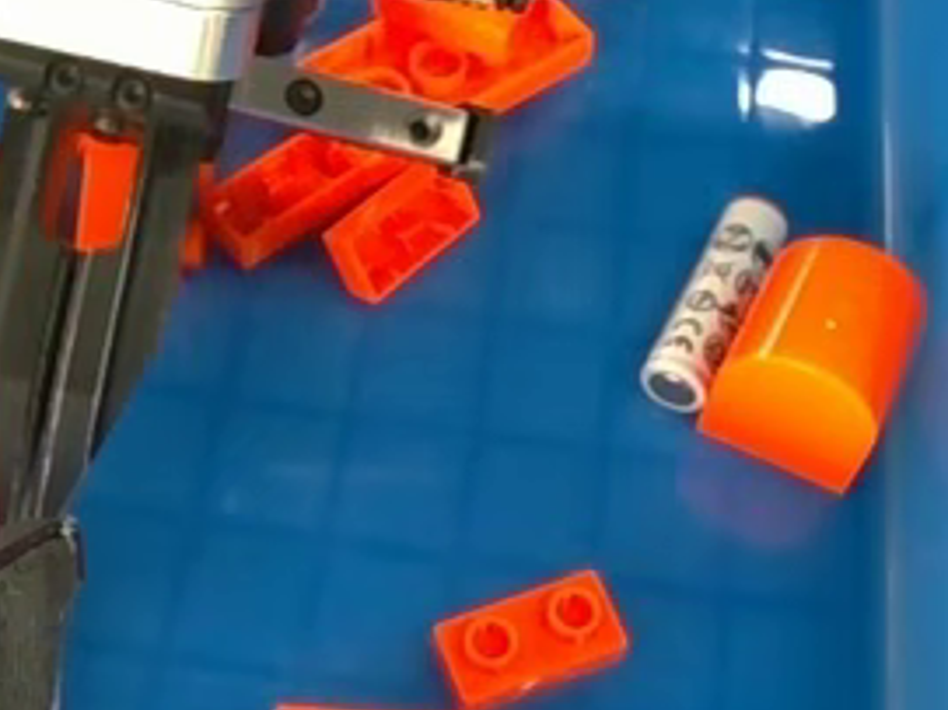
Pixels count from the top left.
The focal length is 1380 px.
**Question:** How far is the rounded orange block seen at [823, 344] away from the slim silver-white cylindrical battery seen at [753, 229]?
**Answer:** roughly 42 mm

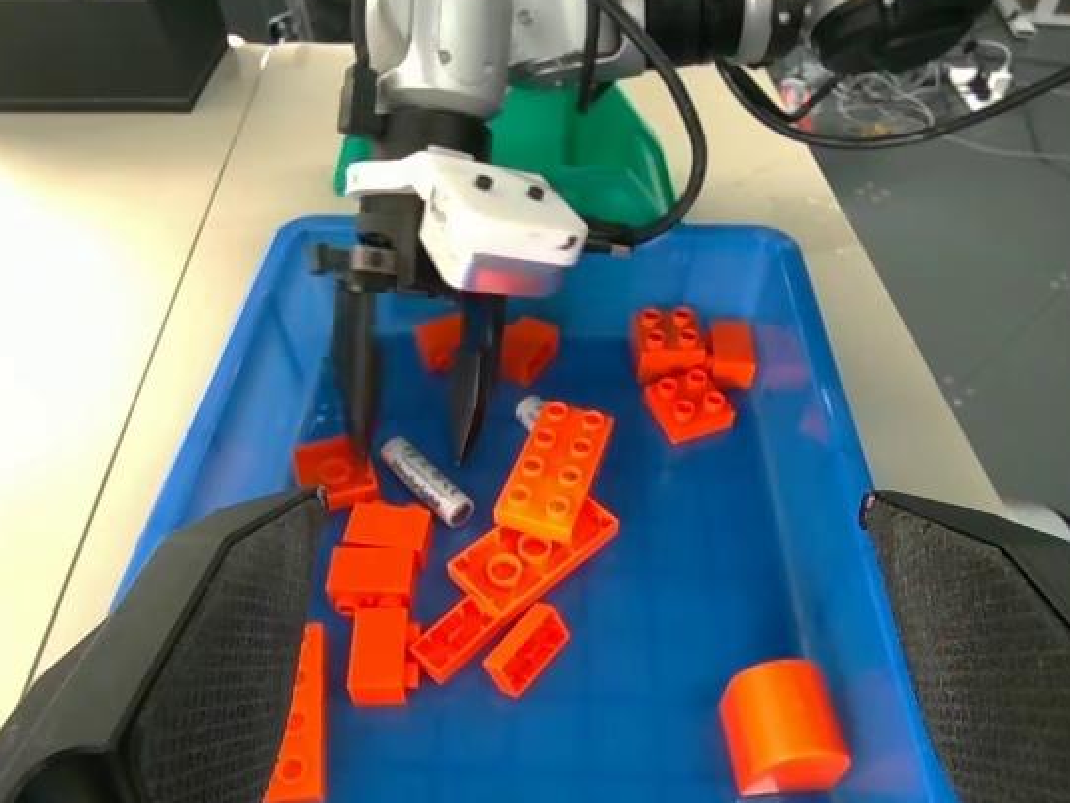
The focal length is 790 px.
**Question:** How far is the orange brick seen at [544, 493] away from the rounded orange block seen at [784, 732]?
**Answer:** roughly 116 mm

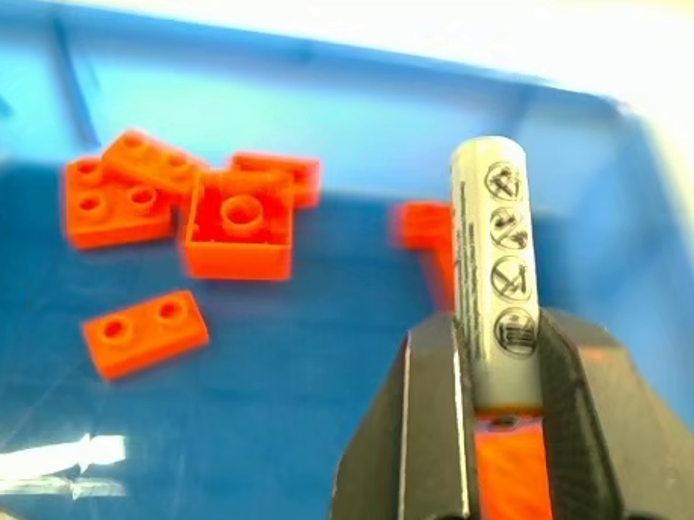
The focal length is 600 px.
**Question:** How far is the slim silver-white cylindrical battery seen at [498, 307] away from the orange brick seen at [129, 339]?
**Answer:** roughly 118 mm

